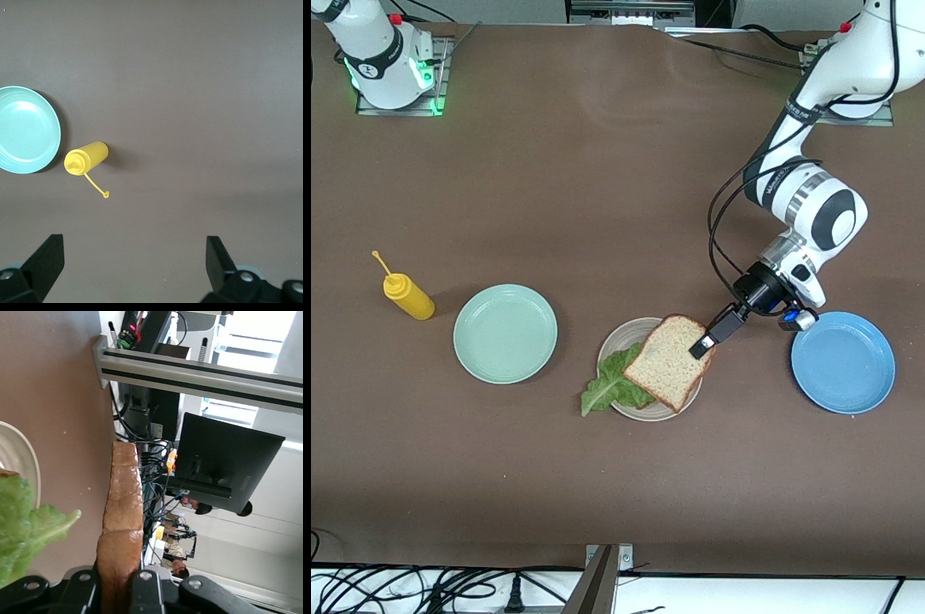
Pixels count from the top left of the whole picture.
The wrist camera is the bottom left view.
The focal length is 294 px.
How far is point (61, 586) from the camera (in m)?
0.119
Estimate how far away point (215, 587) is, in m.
0.108
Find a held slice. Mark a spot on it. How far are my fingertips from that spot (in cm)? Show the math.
Where the fingertips would meet: pixel (122, 554), depth ≈ 16.4 cm
Held slice: pixel (123, 508), depth ≈ 13.4 cm
Forward = object depth - fingertip depth = 13.4 - 16.4 = -3.0 cm
Right of the fingertips ≈ 0.3 cm
Down from the fingertips ≈ -3.2 cm
Distance = √(forward² + right² + down²) = √((-3.0)² + 0.3² + (-3.2)²) = 4.4 cm
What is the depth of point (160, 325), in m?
0.656
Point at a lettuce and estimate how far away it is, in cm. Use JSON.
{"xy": [1, 534], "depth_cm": 24.4}
